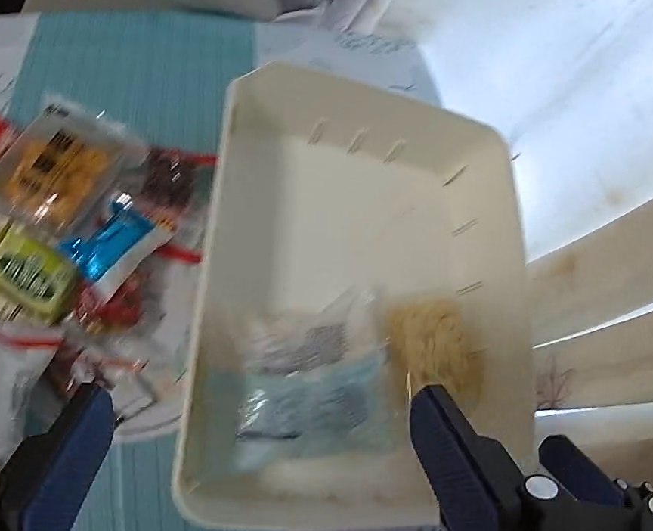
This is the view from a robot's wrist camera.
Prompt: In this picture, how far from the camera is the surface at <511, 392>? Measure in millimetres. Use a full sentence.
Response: The z-distance from the camera to the surface at <511, 392> is 334 millimetres.

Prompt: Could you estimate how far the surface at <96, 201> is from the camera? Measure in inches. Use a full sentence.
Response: The surface at <96, 201> appears at a camera distance of 11.8 inches.

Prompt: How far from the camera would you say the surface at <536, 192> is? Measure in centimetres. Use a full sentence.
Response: The surface at <536, 192> lies at roughly 38.6 centimetres from the camera.

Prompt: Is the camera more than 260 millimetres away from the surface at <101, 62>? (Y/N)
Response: Y

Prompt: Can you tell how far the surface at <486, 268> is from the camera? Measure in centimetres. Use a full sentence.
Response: Along the camera's viewing axis, the surface at <486, 268> is 39.5 centimetres out.

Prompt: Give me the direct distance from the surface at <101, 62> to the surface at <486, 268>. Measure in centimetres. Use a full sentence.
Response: Measured point to point, the surface at <101, 62> and the surface at <486, 268> are 40.1 centimetres apart.

